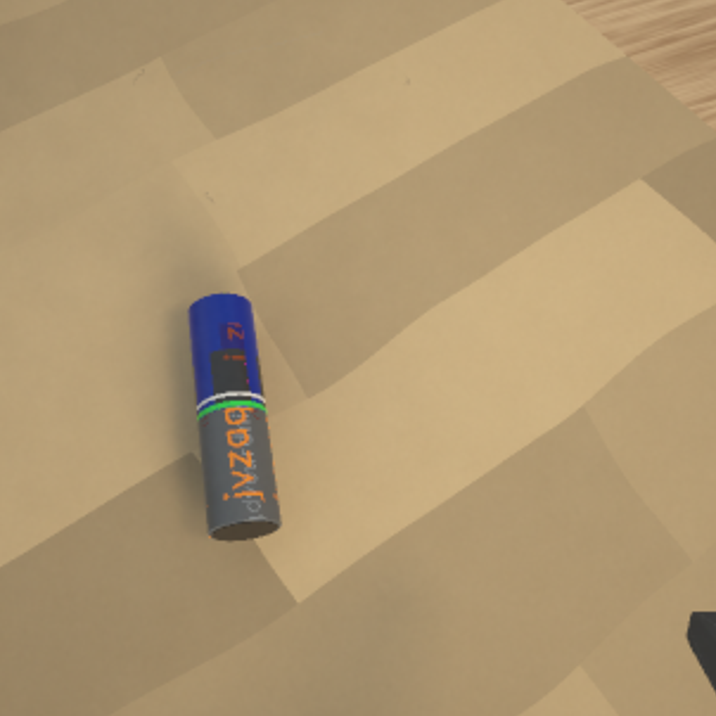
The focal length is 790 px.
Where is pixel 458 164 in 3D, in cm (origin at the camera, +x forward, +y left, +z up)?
(20.2, -2.5, 5.0)

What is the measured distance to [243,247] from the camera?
7.48 inches

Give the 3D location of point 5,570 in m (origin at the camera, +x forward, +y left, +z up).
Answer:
(0.156, 0.070, -0.042)

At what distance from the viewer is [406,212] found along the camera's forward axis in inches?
7.69

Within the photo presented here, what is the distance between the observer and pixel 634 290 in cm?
18.7

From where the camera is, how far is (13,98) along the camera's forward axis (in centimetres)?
21.0

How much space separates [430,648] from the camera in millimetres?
152

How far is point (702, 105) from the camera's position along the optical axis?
0.213 meters

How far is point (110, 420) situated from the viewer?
0.170 metres

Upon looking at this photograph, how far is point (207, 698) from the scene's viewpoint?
147mm

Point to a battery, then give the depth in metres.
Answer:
[233, 420], 0.155 metres
